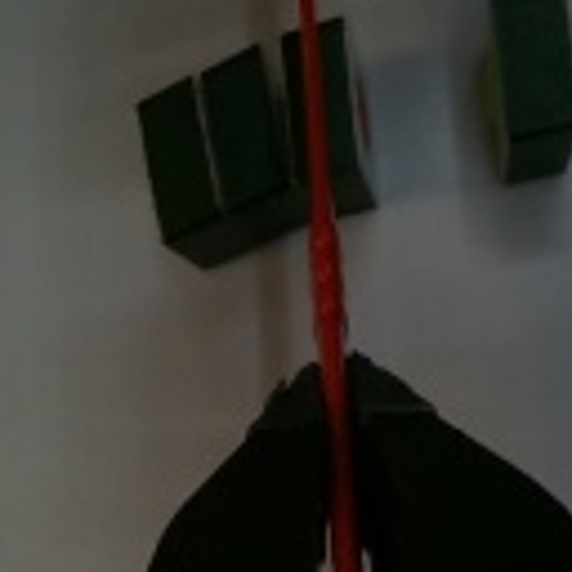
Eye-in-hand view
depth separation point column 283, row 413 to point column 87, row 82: 155 millimeters.
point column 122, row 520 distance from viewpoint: 247 millimeters.
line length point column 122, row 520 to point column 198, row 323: 59 millimeters.
